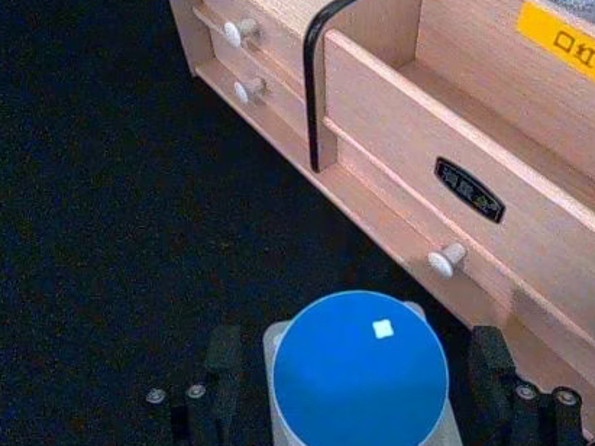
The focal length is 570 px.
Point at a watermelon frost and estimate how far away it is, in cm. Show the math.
Position in the image: (359, 374)
Endpoints: (269, 395), (449, 376)
Size in the image = √((449 − 269)² + (395 − 376)²) = 181 px
Real size ≈ 5.4 cm
Distance from the camera = focal length × real size / size in the image = 570 × 5.4 / 181 = 17.0 cm
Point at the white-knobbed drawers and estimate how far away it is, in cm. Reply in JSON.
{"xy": [448, 255], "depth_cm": 23.1}
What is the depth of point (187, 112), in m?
0.318
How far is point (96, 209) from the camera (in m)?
0.277
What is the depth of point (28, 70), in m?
0.345
